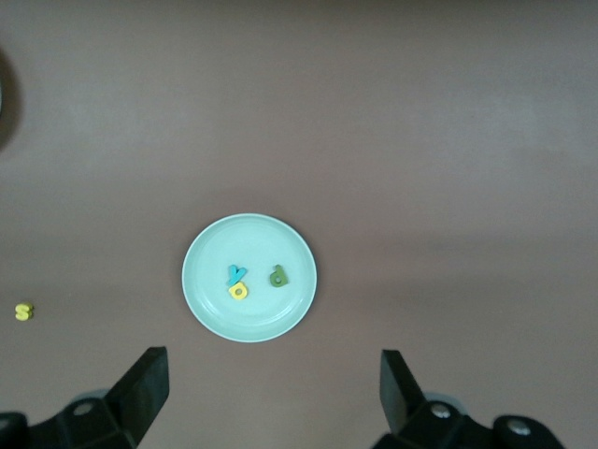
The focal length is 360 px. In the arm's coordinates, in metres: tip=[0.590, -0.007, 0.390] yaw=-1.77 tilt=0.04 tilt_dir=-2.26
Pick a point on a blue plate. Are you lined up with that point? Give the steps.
Blue plate: pixel (254, 242)
Where the gripper would land: (282, 232)
Error right in the image: about -0.043 m
Error up in the image: about -0.017 m
Image right, in the arm's axes = (cos(yaw), sin(yaw)) = (cos(-1.77), sin(-1.77)) = (-0.198, -0.980)
Image up, in the arm's axes = (-sin(yaw), cos(yaw)) = (0.980, -0.198)
Move = error right * image right + error up * image up = -0.043 * (-0.198, -0.980) + (-0.017) * (0.980, -0.198) = (-0.008, 0.046) m
New position = tip + move = (0.590, -0.007) + (-0.008, 0.046) = (0.582, 0.039) m
Distance to move = sqrt((-0.008)^2 + 0.046^2) = 0.047 m
Lined up (within 0.02 m)? 0.047 >= 0.02, so no
